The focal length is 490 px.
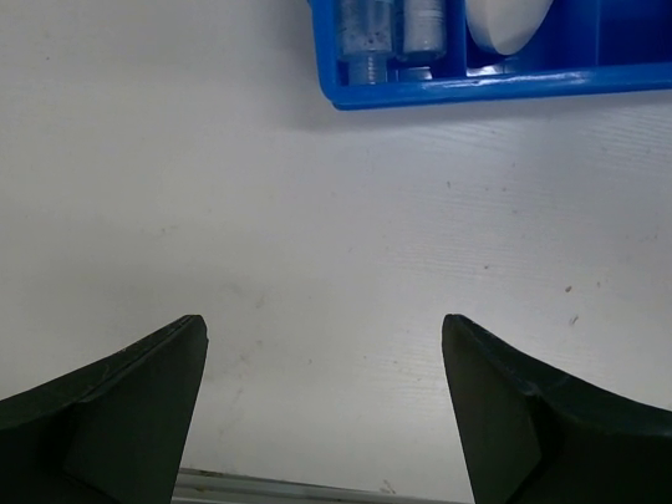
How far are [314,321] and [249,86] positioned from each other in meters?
0.190

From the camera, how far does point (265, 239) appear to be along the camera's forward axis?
0.389 metres

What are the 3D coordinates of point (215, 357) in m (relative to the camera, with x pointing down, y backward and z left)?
(0.089, -0.406, 0.101)

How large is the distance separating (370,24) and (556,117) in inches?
6.29

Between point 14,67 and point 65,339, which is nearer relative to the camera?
point 14,67

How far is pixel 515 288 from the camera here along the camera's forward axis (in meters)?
0.392

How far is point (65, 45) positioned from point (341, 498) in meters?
0.433

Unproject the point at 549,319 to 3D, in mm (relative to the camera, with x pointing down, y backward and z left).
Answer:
(55, -396, -176)

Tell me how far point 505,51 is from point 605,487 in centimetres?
32.7

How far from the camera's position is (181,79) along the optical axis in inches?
14.56

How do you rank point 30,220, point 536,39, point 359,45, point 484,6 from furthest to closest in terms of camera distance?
point 30,220 > point 536,39 > point 359,45 > point 484,6

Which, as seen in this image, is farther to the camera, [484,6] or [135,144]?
[135,144]

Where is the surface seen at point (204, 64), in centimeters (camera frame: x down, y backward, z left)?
(-14.0, -36.8, 9.8)

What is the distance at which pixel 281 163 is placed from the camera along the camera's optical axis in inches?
14.94

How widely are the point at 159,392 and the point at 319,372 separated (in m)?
0.305

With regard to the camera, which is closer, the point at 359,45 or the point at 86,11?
the point at 359,45

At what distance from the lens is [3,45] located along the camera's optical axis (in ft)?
1.204

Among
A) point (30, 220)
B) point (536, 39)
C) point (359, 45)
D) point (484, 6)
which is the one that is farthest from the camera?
point (30, 220)

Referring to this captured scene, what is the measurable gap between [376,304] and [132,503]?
12.18 inches

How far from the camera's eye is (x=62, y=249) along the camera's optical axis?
39.2cm

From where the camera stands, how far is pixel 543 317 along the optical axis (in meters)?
0.396

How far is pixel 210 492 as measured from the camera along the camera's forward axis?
16.87 inches

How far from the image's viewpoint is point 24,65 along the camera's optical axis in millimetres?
369
